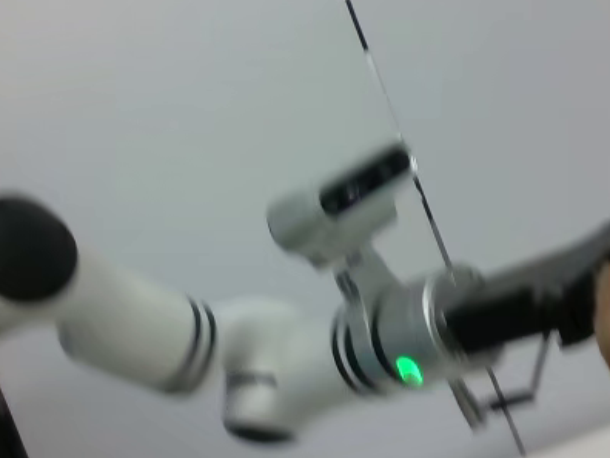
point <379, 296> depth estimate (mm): 538
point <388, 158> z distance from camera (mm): 521
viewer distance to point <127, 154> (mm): 831
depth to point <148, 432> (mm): 830
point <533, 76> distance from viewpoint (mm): 809
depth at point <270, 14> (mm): 818
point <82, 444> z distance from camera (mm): 832
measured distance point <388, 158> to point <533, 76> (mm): 339
